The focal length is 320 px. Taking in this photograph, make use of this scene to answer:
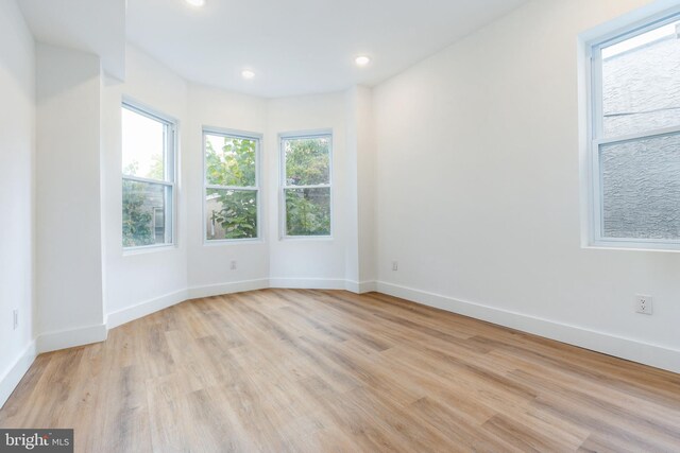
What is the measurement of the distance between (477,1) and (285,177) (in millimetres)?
3000

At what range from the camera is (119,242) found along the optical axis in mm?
3035

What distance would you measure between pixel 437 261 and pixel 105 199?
10.7 ft

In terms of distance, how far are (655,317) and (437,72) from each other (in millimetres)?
2764

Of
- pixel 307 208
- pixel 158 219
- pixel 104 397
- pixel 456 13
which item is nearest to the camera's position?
pixel 104 397

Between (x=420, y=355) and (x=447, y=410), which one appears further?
(x=420, y=355)

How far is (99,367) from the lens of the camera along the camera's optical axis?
2.10 m

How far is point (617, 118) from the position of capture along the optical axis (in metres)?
2.22

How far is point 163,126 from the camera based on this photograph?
3.70 metres

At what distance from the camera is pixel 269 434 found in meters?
1.41

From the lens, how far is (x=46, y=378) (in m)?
1.95

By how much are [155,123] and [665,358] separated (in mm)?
4804

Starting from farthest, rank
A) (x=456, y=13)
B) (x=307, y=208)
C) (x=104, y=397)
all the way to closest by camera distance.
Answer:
(x=307, y=208), (x=456, y=13), (x=104, y=397)

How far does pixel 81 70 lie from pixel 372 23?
2.42 m

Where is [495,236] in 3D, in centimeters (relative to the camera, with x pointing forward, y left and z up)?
(285, -140, -9)

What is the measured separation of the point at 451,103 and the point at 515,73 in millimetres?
659

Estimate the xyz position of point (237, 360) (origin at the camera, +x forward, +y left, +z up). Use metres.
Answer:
(2.19, 0.71, -0.92)

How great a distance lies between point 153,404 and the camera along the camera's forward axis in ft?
5.43

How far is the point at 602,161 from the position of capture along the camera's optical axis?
228cm

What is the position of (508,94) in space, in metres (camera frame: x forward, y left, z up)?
(2.73, -1.45, 1.13)

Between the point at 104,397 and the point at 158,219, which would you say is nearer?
the point at 104,397

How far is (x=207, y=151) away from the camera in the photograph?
420cm
